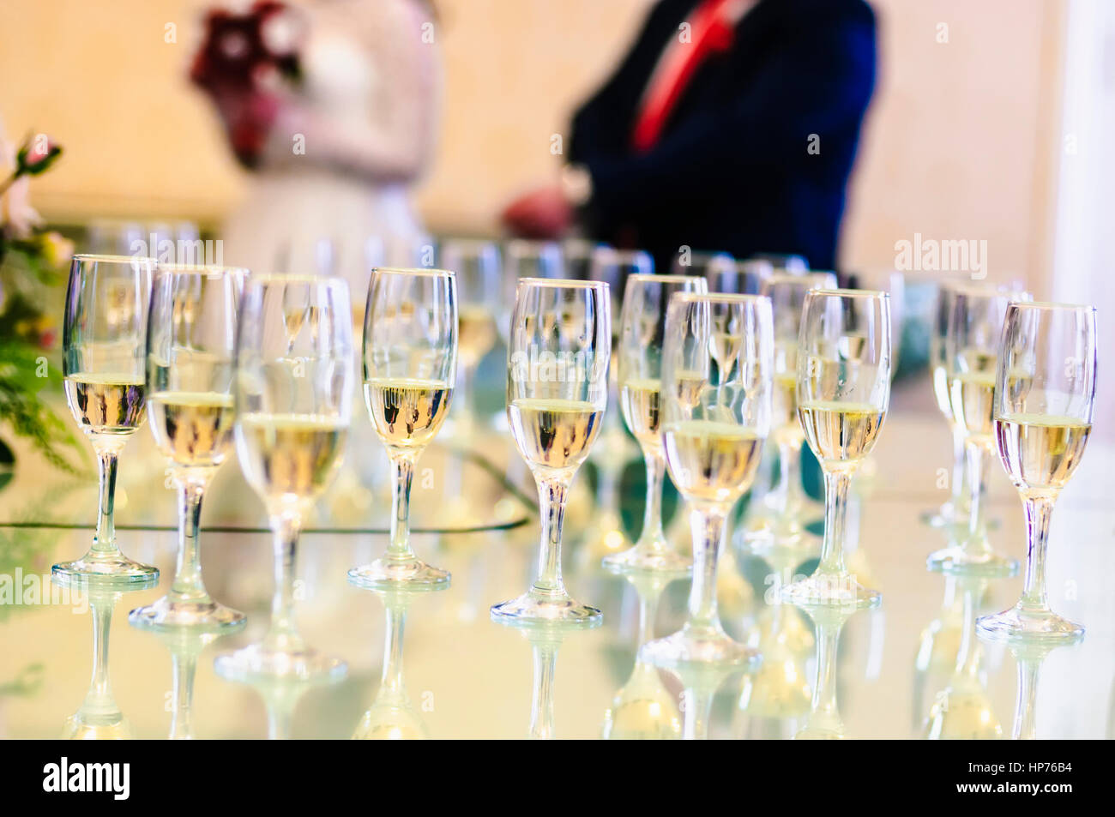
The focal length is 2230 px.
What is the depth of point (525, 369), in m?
1.220
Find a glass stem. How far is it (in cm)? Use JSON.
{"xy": [285, 586], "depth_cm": 111.1}
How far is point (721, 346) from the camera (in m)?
1.162
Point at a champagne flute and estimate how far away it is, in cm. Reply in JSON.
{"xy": [291, 445], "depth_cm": 107.4}
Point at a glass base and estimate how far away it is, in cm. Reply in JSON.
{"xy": [278, 665], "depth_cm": 108.1}
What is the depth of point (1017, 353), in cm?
124.0
